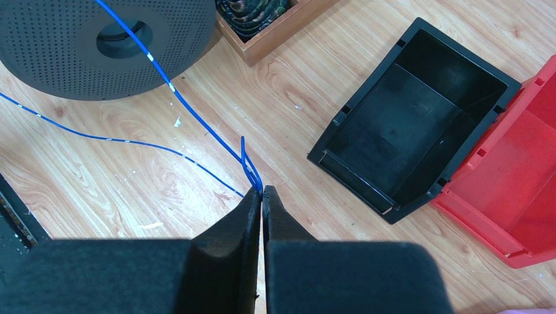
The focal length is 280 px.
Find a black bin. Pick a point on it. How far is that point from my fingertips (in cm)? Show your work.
Where the fingertips would meet: pixel (264, 192), depth: about 14.9 cm
Black bin: pixel (400, 137), depth: about 34.6 cm
Forward = object depth - fingertip depth = 34.6 - 14.9 = 19.7 cm
Right of the fingertips: about 16.0 cm
Down from the fingertips: about -4.2 cm
Straight-line distance = sqrt(forward^2 + right^2 + down^2) = sqrt(19.7^2 + 16.0^2 + (-4.2)^2) = 25.7 cm
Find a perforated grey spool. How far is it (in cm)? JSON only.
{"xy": [51, 46], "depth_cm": 24.3}
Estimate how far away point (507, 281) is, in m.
0.32
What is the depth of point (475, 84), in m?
0.30
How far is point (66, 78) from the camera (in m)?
0.28
